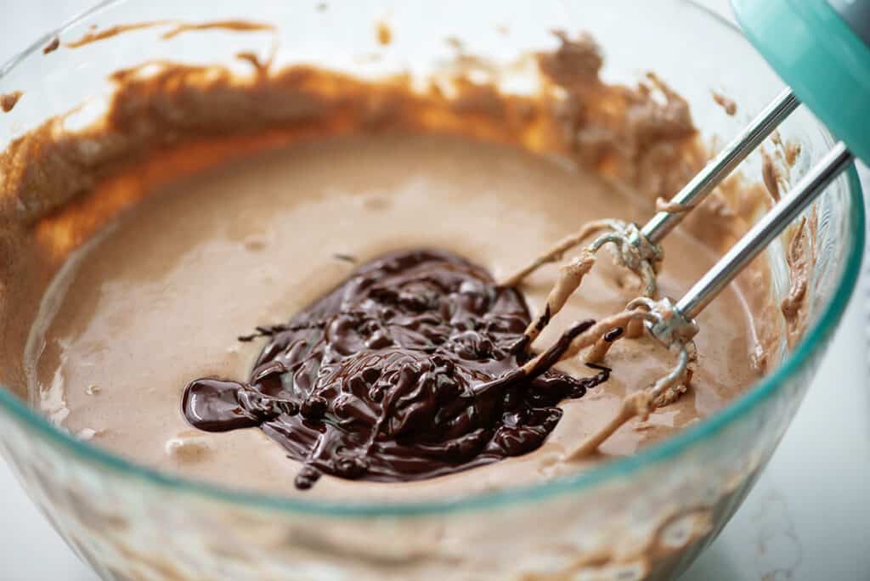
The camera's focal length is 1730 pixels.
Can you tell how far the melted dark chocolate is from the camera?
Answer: Estimated at 447 millimeters.
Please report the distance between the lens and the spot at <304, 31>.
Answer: 561 millimeters or so.
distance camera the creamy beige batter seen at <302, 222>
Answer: 535 millimeters or so.
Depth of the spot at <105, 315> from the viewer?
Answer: That's 503 millimeters.
